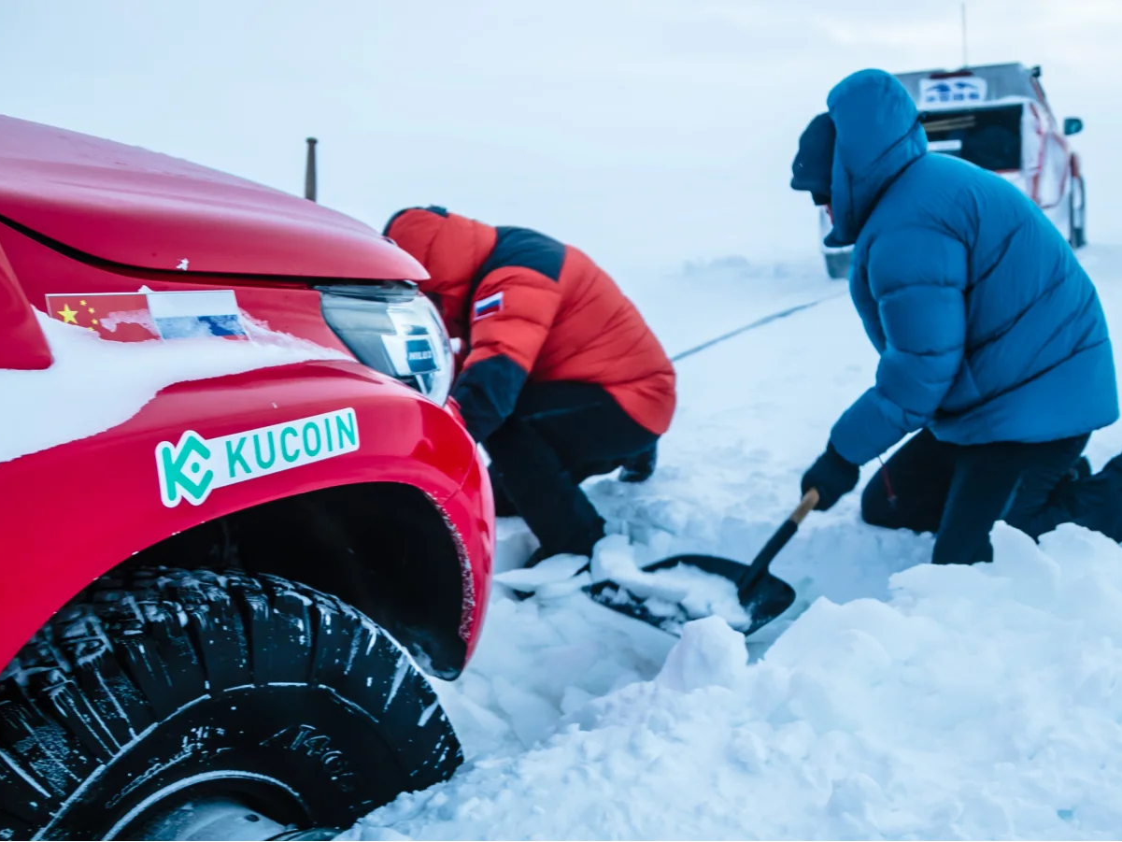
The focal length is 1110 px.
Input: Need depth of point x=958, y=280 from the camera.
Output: 9.0 feet
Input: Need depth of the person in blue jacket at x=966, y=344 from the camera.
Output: 9.6 feet
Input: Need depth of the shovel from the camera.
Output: 10.3 feet
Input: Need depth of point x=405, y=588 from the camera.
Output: 6.9 feet
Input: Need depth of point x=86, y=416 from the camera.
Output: 4.8 feet
